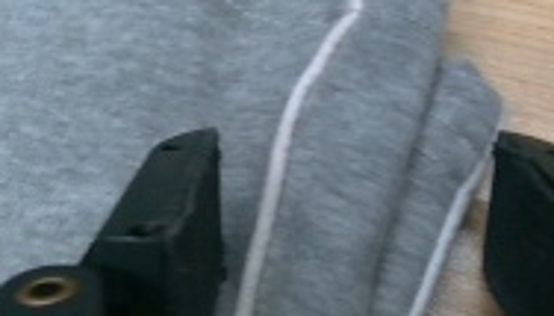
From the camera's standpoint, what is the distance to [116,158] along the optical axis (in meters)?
0.111

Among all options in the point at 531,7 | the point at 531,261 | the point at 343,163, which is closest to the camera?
the point at 531,261

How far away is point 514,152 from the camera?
0.282 feet

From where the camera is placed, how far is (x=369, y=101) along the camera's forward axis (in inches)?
4.16

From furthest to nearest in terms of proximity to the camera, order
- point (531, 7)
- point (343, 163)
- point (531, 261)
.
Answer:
point (531, 7) → point (343, 163) → point (531, 261)

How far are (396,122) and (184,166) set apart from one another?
4.0 centimetres

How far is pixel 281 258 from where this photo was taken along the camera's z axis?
0.097m

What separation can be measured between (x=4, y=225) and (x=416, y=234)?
0.069 meters

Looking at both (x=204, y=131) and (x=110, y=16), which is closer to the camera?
(x=204, y=131)

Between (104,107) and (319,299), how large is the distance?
5.1 centimetres

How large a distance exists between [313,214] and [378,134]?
1.7cm

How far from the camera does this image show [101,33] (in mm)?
119

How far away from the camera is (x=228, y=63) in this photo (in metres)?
0.118

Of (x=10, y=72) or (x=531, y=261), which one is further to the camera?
(x=10, y=72)

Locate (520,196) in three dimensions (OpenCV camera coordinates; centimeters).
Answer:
(3.2, 0.5, 8.2)

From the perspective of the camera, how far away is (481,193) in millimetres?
106

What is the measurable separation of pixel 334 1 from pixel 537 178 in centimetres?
5.3

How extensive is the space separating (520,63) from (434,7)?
24 mm

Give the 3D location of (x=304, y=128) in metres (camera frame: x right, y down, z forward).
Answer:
(0.005, -0.005, 0.104)

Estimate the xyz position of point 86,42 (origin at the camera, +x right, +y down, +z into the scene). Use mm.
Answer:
(-35, -21, 119)

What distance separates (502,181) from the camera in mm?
87

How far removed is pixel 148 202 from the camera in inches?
2.87
